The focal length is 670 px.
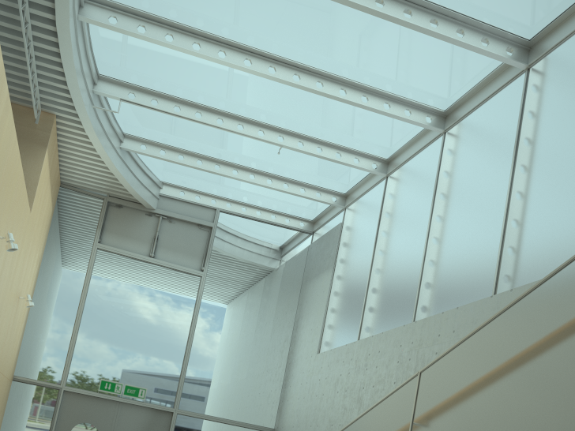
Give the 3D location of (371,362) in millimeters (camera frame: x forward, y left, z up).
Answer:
(8959, -1143, -1962)

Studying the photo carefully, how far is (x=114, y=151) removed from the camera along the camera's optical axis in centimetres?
1110

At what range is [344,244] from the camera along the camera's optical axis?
11715 millimetres

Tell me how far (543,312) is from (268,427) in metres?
9.84

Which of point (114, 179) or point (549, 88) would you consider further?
point (114, 179)

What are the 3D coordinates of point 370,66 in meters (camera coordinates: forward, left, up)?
(8.48, -0.97, 1.67)

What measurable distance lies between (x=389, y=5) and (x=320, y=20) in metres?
0.89

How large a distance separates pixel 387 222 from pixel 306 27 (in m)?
3.22

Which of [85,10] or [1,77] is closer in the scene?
[1,77]

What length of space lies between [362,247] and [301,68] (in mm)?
3212

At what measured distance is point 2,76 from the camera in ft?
19.5

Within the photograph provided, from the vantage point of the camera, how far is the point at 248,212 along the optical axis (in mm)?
13526

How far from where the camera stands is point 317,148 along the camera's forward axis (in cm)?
1072

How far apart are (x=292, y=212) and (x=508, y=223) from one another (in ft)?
23.0

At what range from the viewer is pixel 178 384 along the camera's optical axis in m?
12.1

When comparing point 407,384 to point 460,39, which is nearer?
point 407,384

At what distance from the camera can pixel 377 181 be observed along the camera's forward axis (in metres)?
11.0

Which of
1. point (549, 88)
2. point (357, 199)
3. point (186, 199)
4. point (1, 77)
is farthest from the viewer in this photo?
point (186, 199)

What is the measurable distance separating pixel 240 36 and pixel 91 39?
6.20ft

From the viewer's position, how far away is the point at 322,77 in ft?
28.9

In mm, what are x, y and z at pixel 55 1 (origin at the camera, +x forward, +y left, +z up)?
(7281, 2205, 1957)

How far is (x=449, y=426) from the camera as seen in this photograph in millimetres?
3737

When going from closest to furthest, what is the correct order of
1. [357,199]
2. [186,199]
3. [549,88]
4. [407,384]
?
[407,384] → [549,88] → [357,199] → [186,199]
